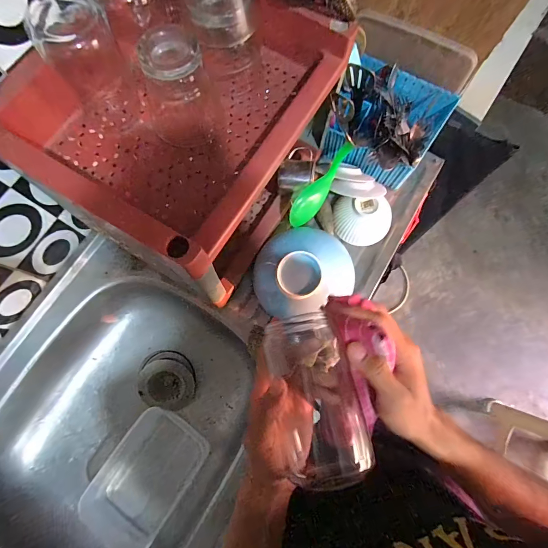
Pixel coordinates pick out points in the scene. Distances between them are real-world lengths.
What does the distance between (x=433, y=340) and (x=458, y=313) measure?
0.532 feet

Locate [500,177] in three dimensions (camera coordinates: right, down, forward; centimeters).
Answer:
(97.3, -41.9, 140.2)

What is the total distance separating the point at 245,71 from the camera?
43.7 centimetres

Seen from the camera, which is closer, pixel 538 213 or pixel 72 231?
pixel 72 231

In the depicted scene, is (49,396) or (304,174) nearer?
(304,174)

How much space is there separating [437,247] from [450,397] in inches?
24.26

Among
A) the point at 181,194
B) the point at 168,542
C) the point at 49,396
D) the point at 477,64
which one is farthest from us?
the point at 49,396

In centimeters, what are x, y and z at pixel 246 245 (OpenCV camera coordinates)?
(-4.9, -5.1, 57.3)

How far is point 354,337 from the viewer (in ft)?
0.929

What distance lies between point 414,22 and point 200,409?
737 millimetres

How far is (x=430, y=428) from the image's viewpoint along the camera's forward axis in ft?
0.948

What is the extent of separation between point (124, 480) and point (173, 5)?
28.57 inches

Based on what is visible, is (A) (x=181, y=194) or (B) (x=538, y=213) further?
(B) (x=538, y=213)

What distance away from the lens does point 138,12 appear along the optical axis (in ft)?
1.084

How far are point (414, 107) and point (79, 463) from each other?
34.21 inches

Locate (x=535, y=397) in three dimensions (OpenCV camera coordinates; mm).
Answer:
(1045, 494, 1324)

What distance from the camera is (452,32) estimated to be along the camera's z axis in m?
0.441

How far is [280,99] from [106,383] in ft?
1.981

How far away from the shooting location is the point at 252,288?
22.87 inches

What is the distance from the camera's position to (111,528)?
1.767 feet

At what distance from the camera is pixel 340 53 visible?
15.24 inches

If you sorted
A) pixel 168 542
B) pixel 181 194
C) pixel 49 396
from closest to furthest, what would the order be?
1. pixel 181 194
2. pixel 168 542
3. pixel 49 396

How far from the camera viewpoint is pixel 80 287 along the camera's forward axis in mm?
581
